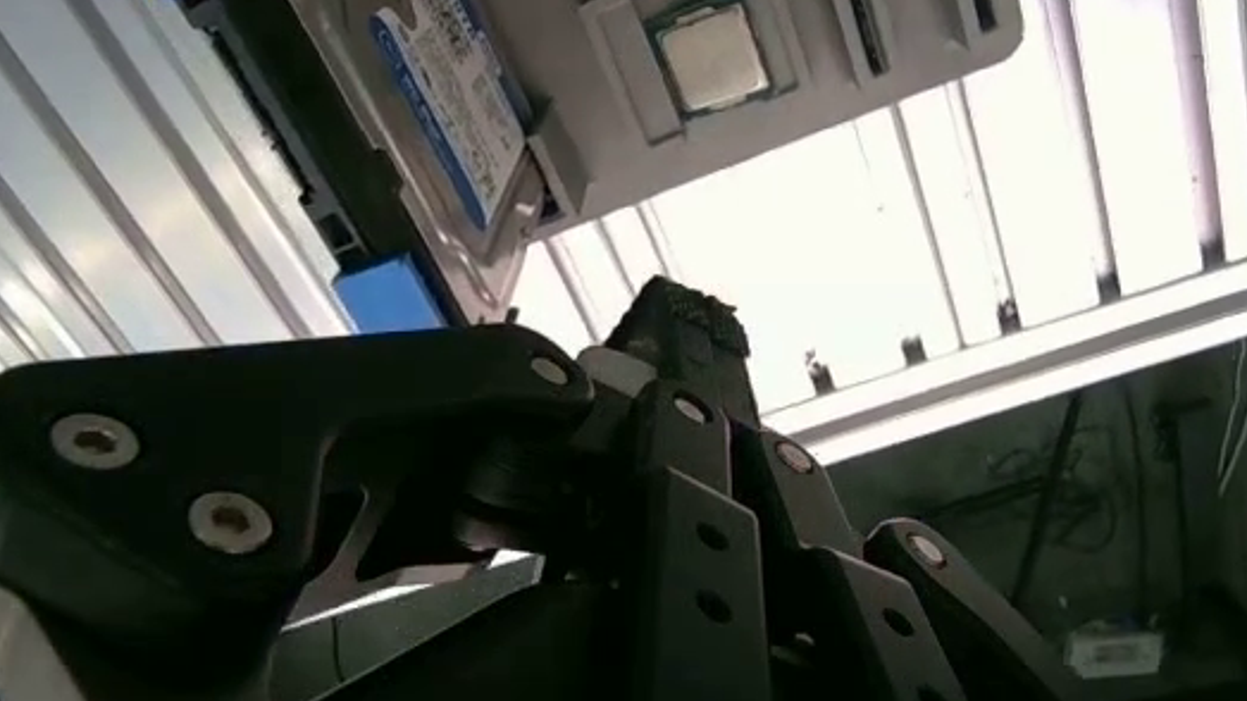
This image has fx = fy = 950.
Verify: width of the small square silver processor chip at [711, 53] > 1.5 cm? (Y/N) Y
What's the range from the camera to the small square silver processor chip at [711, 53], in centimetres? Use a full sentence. From the lens, the small square silver processor chip at [711, 53] is about 32.2 cm away.
